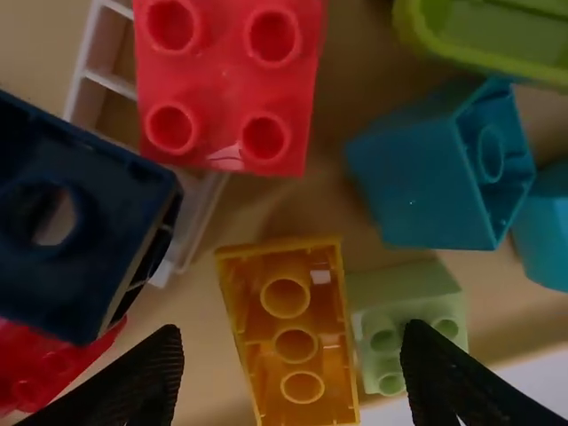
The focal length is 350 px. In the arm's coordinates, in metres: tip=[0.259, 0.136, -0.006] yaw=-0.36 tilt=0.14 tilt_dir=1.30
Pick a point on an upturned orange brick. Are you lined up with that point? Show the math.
Upturned orange brick: at (295, 345)
Going straight down, the gripper lands at: (293, 342)
Error right in the picture ≈ 0.000 m
Error up in the picture ≈ 0.004 m
Picture right, in the arm's axes = (cos(yaw), sin(yaw)) = (cos(-0.36), sin(-0.36)) = (0.936, -0.352)
Picture up, in the arm's axes = (-sin(yaw), cos(yaw)) = (0.352, 0.936)
Move = error right × picture right + error up × picture up = 0.000 × (0.936, -0.352) + 0.004 × (0.352, 0.936) = (0.001, 0.004) m
New position = tip + move = (0.259, 0.136) + (0.001, 0.004) = (0.260, 0.140) m
Distance to move = √(0.001² + 0.004²) = 0.004 m
Lined up (within 0.02 m)? 0.004 < 0.02, so yes
